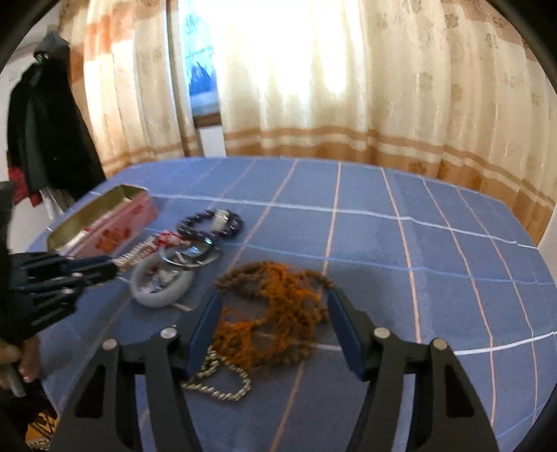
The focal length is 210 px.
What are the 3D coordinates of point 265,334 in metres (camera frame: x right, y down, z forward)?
(-0.005, 0.073, 0.150)

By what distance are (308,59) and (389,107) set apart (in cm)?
31.6

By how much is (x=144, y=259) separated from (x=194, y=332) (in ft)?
0.578

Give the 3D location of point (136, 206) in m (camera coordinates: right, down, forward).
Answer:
(-0.201, -0.045, 0.269)

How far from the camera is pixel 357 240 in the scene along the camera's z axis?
22.6 cm

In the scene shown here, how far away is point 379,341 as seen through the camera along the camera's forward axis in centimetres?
6.5

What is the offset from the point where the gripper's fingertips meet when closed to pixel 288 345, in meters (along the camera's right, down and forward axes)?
(0.010, 0.039, 0.006)

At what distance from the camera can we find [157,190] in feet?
1.275

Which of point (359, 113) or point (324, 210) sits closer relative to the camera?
point (324, 210)

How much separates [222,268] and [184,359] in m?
0.151

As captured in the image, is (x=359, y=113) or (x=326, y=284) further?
(x=359, y=113)

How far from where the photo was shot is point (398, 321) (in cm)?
14.3

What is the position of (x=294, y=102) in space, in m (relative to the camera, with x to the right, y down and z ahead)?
(0.079, -0.465, 0.627)

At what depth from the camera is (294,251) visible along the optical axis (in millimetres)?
222

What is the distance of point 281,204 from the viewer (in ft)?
0.989

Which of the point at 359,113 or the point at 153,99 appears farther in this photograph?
the point at 153,99

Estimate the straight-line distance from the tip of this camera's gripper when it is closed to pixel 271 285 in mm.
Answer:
29

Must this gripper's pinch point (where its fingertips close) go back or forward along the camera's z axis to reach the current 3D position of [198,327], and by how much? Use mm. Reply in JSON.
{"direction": "back", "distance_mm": 53}

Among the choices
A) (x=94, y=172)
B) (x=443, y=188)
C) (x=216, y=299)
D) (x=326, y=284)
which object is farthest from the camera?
(x=94, y=172)

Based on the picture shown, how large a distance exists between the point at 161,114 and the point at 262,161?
0.626 m

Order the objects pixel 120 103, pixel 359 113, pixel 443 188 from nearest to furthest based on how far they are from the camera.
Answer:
pixel 443 188, pixel 359 113, pixel 120 103

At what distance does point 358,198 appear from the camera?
30.1 cm

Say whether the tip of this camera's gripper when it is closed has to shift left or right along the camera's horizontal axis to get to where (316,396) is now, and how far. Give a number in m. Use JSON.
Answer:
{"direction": "right", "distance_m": 0.028}

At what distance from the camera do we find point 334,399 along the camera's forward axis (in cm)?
10.5

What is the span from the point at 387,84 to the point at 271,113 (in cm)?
42.8

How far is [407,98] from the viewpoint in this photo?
19.46 inches

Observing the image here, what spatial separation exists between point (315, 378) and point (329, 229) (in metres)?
0.169
